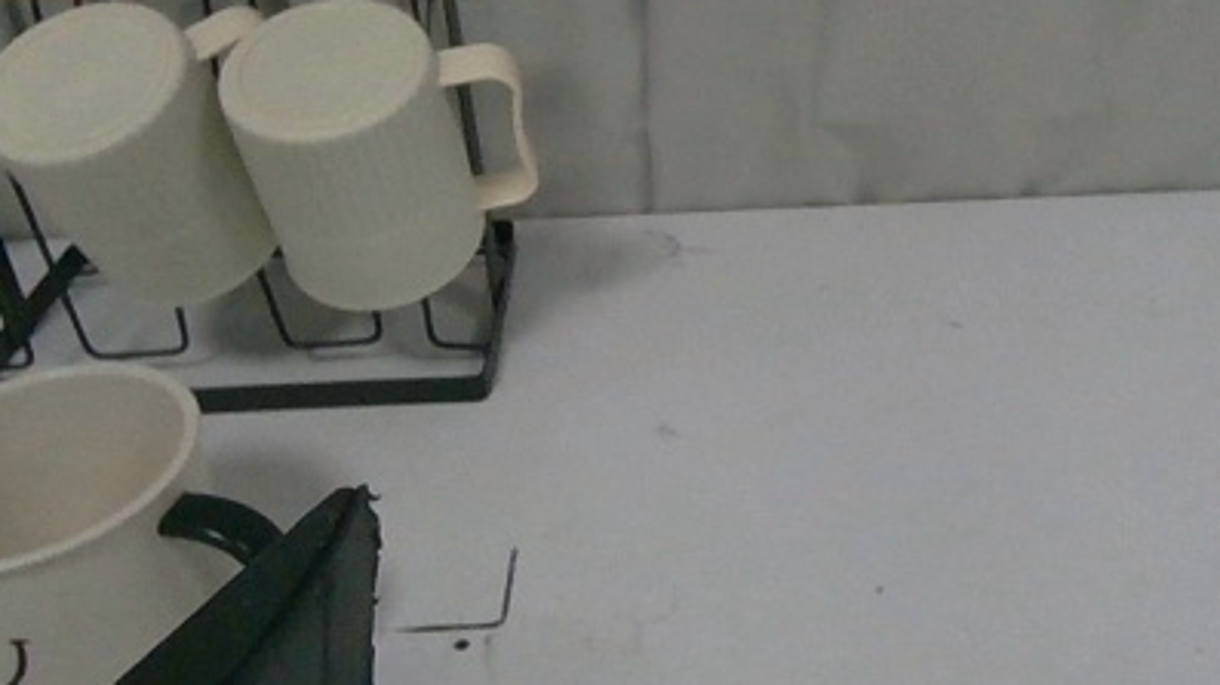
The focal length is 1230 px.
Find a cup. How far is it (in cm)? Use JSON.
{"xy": [333, 90], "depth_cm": 42.3}
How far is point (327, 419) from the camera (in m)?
0.51
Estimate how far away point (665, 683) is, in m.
0.40
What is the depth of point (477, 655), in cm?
40.7
